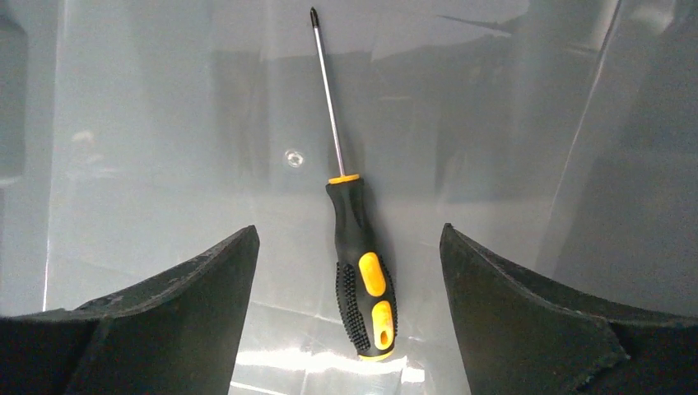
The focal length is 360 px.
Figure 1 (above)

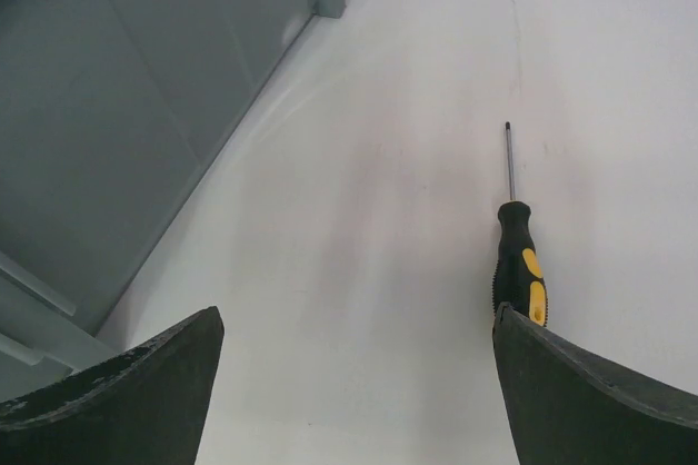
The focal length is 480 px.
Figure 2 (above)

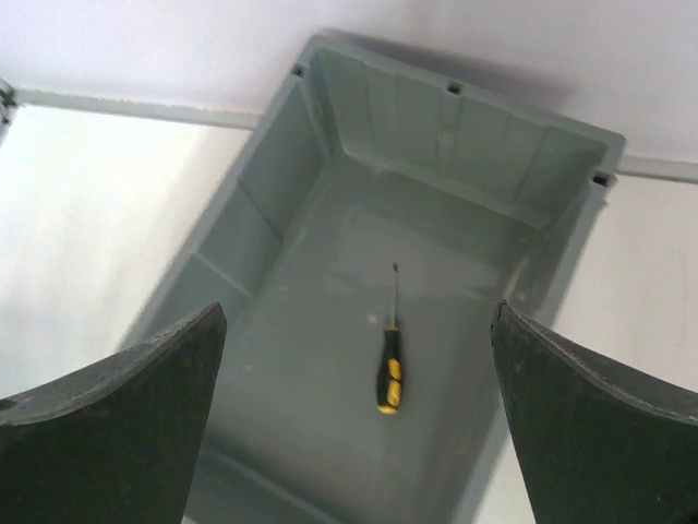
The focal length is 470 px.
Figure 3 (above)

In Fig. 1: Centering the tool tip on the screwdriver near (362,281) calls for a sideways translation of 0.6cm right.
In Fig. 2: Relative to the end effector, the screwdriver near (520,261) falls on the right.
